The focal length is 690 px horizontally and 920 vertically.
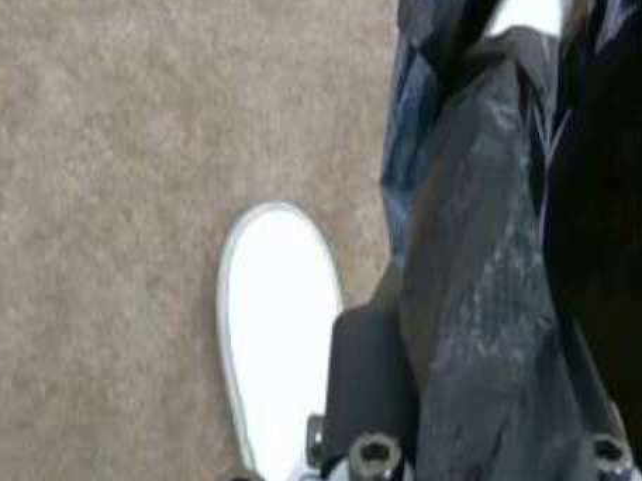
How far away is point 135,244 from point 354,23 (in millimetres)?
326

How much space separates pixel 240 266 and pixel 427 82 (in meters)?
0.443

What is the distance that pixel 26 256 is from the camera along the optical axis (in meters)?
0.516

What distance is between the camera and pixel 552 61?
126mm

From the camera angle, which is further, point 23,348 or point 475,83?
point 23,348

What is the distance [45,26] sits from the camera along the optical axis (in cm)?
59.5

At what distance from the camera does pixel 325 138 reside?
2.224 ft

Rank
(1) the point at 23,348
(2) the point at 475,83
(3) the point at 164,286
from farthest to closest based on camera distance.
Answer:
(3) the point at 164,286 → (1) the point at 23,348 → (2) the point at 475,83

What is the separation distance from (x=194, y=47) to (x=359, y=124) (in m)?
0.168

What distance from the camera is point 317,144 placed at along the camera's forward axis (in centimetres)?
67.1

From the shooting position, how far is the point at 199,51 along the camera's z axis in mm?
654

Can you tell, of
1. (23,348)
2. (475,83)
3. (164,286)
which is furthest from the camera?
(164,286)

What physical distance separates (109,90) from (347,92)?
0.234 metres

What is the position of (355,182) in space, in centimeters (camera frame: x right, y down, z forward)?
(3.6, -4.2, 67.3)

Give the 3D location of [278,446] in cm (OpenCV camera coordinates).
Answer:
(-3.0, 11.5, 51.1)

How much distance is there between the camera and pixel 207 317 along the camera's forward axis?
55.8 centimetres

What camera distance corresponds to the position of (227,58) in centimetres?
66.6

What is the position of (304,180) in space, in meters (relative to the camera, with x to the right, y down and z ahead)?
(-0.013, -0.041, 0.647)

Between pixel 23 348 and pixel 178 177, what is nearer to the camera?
pixel 23 348

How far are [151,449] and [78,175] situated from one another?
0.173 metres

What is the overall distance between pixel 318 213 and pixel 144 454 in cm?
23.2

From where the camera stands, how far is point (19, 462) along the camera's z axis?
46.4 centimetres
